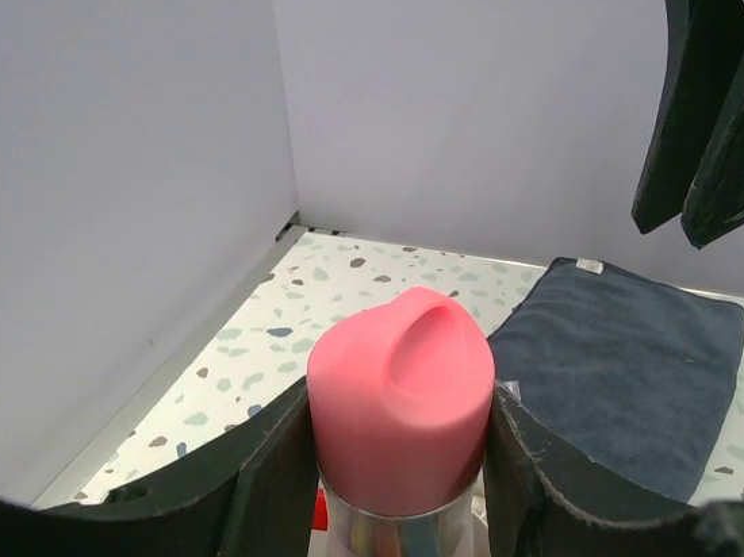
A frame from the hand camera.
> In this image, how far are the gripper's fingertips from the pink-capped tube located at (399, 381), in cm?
4.8 centimeters from the fingertips.
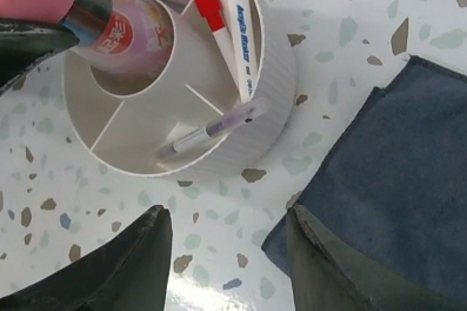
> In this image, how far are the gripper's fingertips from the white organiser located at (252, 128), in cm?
14.1 centimeters from the fingertips.
